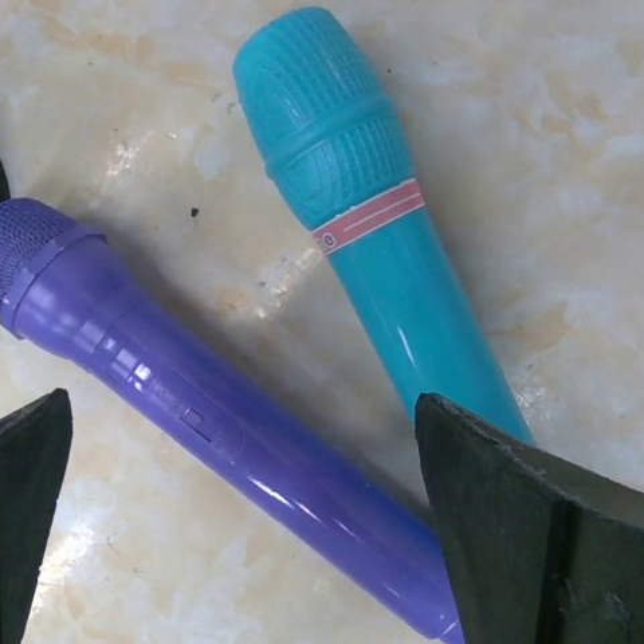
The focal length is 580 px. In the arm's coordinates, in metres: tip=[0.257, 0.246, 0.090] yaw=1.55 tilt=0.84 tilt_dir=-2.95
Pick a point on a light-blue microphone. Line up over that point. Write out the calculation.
Light-blue microphone: at (314, 101)
Going straight down, the gripper lands at: (291, 368)
Offset right in the picture ≈ 0.013 m
Offset up in the picture ≈ 0.084 m
Picture right, in the arm's axes = (cos(yaw), sin(yaw)) = (cos(1.55), sin(1.55)) = (0.021, 1.000)
Picture up, in the arm's axes = (-sin(yaw), cos(yaw)) = (-1.000, 0.021)
Move = offset right * picture right + offset up * picture up = 0.013 * (0.021, 1.000) + 0.084 * (-1.000, 0.021) = (-0.084, 0.015) m
Goal = tip + move = (0.257, 0.246) + (-0.084, 0.015) = (0.173, 0.261) m
Length of the move = sqrt((-0.084)^2 + 0.015^2) = 0.085 m
Already lined up (within 0.02 m)? 0.085 >= 0.02, so no
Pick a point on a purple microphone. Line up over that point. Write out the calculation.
Purple microphone: at (46, 271)
Going straight down, the gripper lands at: (291, 368)
Offset right in the picture ≈ -0.077 m
Offset up in the picture ≈ 0.035 m
Picture right, in the arm's axes = (cos(yaw), sin(yaw)) = (cos(1.55), sin(1.55)) = (0.021, 1.000)
Picture up, in the arm's axes = (-sin(yaw), cos(yaw)) = (-1.000, 0.021)
Move = offset right * picture right + offset up * picture up = -0.077 * (0.021, 1.000) + 0.035 * (-1.000, 0.021) = (-0.037, -0.076) m
Goal = tip + move = (0.257, 0.246) + (-0.037, -0.076) = (0.220, 0.170) m
Length of the move = sqrt((-0.037)^2 + (-0.076)^2) = 0.085 m
Already lined up (within 0.02 m)? 0.085 >= 0.02, so no
